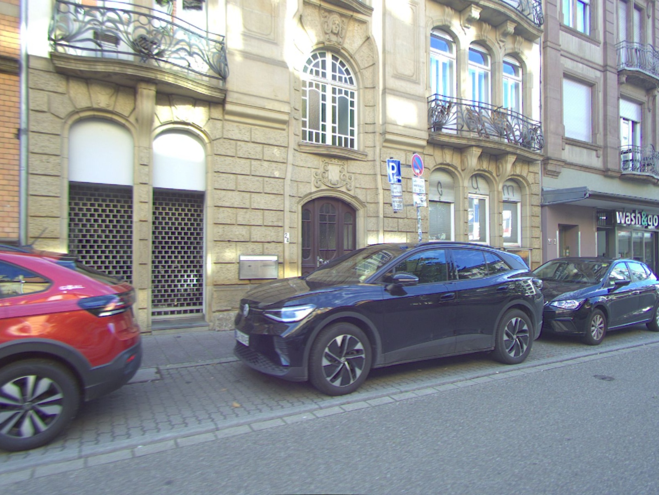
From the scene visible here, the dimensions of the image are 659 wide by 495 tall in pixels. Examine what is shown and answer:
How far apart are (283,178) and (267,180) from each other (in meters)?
0.33

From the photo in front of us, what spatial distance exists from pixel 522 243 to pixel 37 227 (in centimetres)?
1201

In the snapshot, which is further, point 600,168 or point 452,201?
point 600,168

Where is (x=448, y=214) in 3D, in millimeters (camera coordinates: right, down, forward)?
(3247, -859, 11105)

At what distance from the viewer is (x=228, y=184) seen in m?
7.67

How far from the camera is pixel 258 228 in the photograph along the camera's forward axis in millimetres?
7991

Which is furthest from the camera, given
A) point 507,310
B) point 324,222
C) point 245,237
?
point 324,222

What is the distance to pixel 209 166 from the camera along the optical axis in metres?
7.50

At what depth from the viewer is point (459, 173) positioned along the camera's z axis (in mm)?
10885

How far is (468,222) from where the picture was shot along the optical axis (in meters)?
11.6

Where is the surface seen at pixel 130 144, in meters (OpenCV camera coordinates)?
(-3.41, -1.69, 6.91)

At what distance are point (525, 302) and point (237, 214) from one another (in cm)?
515

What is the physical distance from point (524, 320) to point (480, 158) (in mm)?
6611

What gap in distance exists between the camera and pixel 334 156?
906cm

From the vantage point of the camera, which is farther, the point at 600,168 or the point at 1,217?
the point at 600,168

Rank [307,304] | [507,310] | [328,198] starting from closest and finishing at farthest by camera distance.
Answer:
[307,304] < [507,310] < [328,198]

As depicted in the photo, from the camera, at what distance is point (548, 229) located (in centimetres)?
1254

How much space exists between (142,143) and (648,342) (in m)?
9.24

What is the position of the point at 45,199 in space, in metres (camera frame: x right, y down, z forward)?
(-4.42, -0.72, 6.25)

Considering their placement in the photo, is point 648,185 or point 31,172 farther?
point 648,185

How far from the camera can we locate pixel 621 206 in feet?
47.8

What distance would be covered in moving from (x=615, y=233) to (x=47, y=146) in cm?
2026

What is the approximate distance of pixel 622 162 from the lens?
15596 mm
